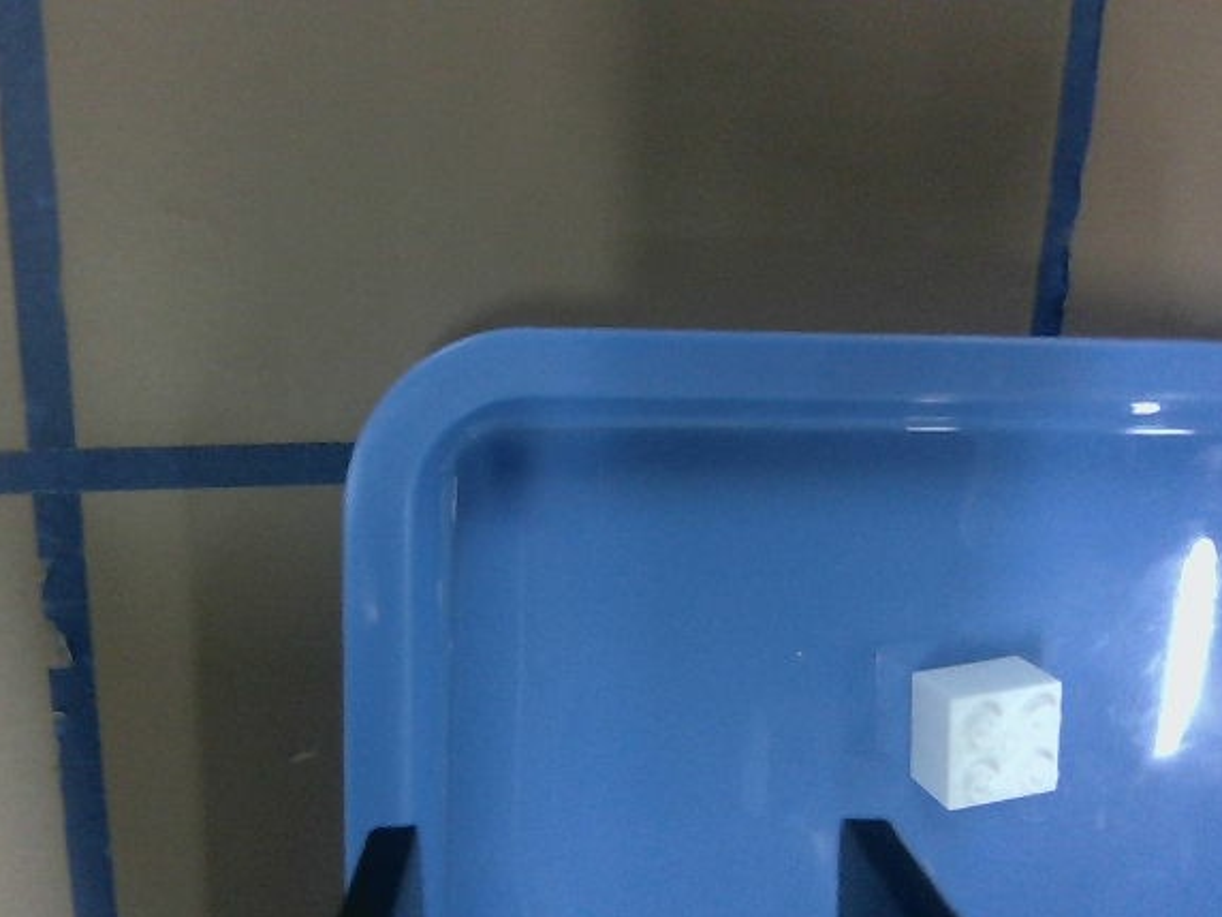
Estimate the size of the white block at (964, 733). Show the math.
Real span ≈ 3.7 cm
Opposite edges: (913, 733), (1058, 733)
Span in pixels = 1058 - 913 = 145 px
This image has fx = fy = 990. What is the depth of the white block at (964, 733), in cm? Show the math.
Distance = focal length * real span / span in pixels = 990 * 3.7 / 145 = 25.3 cm
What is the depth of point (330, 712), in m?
0.243
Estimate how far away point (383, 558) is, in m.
0.204
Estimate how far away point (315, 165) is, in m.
0.214
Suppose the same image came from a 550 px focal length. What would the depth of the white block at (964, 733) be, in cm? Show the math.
Distance = focal length * real span / span in pixels = 550 * 3.7 / 145 = 14.0 cm
